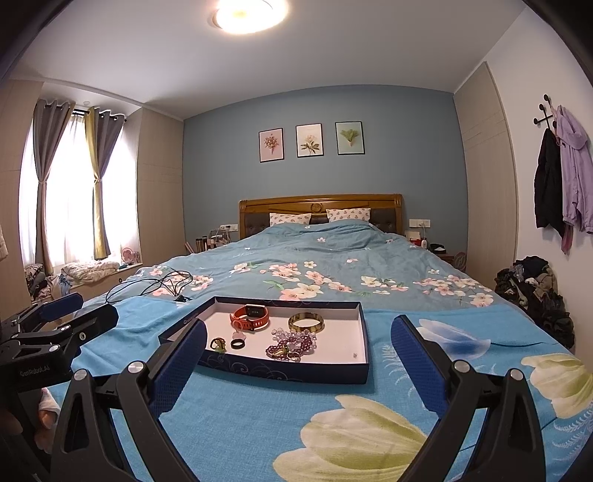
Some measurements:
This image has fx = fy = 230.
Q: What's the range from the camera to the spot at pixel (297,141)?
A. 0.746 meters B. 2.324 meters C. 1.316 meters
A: B
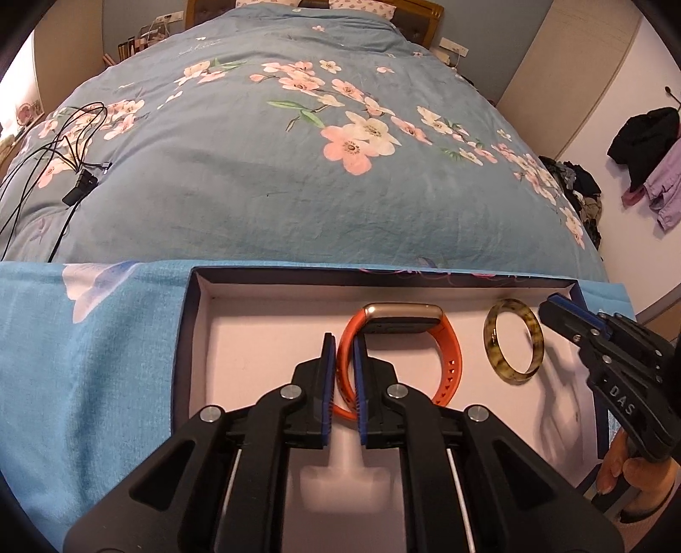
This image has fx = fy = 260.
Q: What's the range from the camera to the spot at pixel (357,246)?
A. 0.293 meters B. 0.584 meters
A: A
